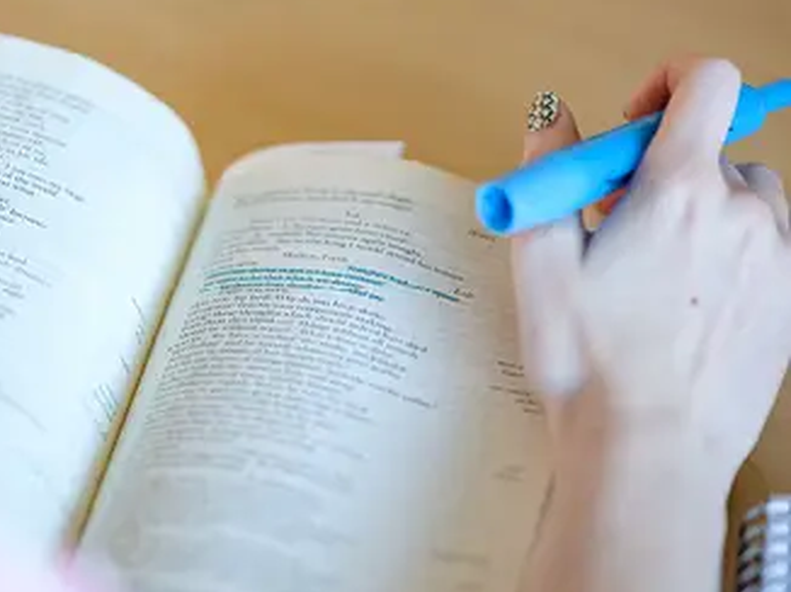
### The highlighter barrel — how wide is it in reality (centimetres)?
1.7

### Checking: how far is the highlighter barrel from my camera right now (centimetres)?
71.7

